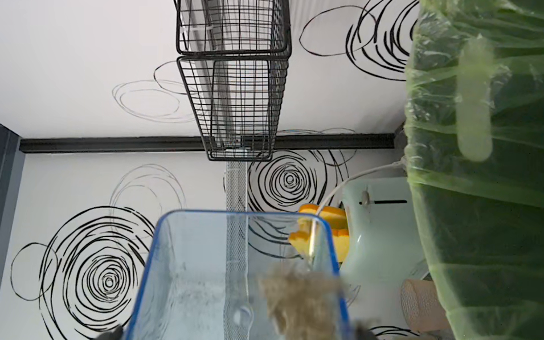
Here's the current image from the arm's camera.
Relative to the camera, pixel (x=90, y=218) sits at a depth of 0.925 metres.
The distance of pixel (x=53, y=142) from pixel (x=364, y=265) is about 0.799 metres.
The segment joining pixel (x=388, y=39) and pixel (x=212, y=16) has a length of 0.287 metres.
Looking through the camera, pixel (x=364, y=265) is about 0.713 metres away.
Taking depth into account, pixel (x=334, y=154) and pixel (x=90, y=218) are 0.629 metres apart.
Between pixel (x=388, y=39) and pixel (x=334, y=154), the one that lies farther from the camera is pixel (x=334, y=154).
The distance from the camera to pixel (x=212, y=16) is 0.479 metres.
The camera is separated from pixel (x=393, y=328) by 0.905 metres.
